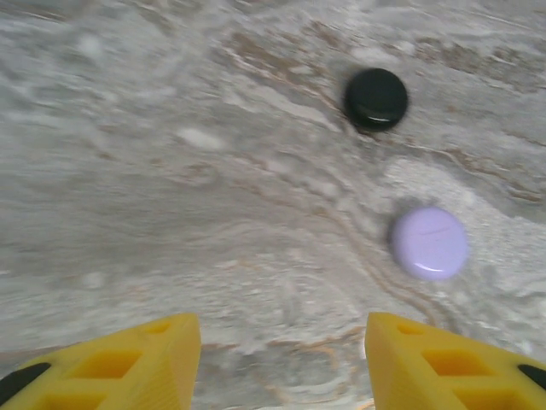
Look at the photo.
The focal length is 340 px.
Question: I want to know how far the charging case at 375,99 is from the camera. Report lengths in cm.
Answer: ~24 centimeters.

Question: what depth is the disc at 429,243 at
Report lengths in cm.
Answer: ~22 centimeters.

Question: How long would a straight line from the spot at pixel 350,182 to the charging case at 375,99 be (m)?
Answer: ~0.06 meters.

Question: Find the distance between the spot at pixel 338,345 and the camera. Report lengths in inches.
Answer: ~8 inches.

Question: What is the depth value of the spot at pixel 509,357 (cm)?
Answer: ~6 centimeters.

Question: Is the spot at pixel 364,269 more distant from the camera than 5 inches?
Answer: Yes.

